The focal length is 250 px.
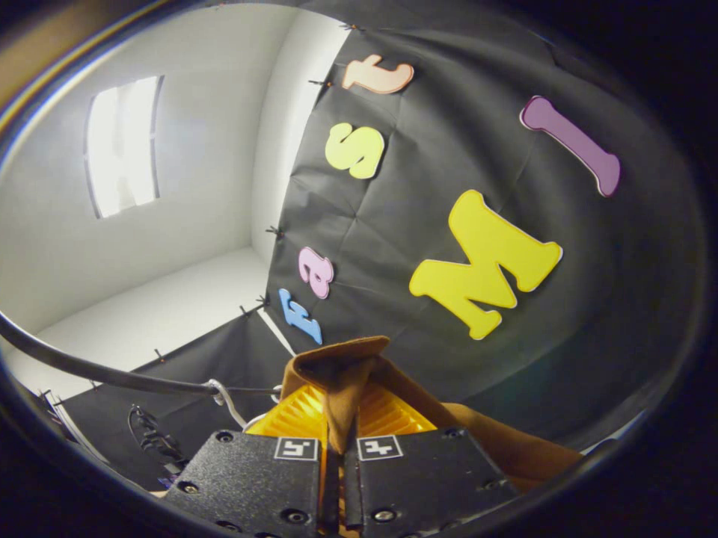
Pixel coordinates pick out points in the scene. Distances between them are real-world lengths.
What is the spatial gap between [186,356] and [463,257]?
4.679ft

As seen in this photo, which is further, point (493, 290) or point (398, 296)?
point (398, 296)

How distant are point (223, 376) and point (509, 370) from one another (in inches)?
52.53

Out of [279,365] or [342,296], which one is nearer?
[342,296]

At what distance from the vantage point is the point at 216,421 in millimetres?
918

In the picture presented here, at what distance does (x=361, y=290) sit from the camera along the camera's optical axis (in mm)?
813

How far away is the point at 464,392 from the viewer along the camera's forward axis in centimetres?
58.4

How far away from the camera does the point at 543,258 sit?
40.8cm

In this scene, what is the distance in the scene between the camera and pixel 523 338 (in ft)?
1.525

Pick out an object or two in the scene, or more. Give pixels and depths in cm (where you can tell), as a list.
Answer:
- curved dark bar [82,368]
- bright ceiling light panel [121,146]
- garment [336,373]: 11.6 cm

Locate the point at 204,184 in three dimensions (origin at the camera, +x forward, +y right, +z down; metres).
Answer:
(1.679, -1.336, -0.859)

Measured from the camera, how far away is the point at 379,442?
0.196 feet

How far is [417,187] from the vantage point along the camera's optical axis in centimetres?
60.1

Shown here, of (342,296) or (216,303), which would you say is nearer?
(342,296)

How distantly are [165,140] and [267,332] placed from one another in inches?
69.81

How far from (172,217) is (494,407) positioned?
2.541 meters

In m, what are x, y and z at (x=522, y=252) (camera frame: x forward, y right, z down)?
(0.441, 0.361, -0.044)

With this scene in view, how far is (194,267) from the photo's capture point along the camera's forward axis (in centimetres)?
214.0
